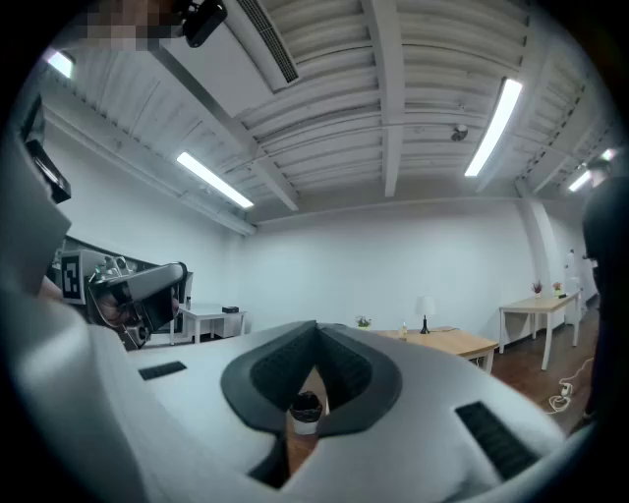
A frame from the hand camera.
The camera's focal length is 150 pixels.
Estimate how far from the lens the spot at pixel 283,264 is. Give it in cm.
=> 266.2 cm
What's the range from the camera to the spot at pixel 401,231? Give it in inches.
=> 79.9 in
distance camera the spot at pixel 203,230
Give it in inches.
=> 105.4 in
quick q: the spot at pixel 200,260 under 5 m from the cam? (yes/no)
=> yes
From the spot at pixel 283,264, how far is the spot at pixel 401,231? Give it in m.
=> 2.033 m
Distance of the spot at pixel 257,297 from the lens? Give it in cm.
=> 269.6 cm
